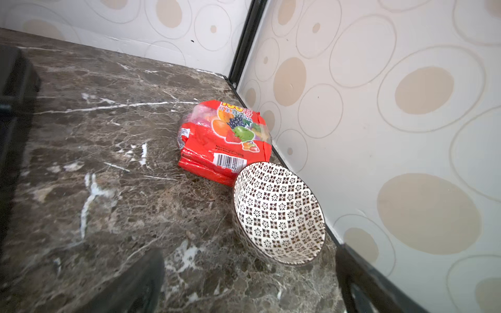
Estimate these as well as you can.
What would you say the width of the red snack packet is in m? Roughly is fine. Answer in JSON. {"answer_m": 0.14}
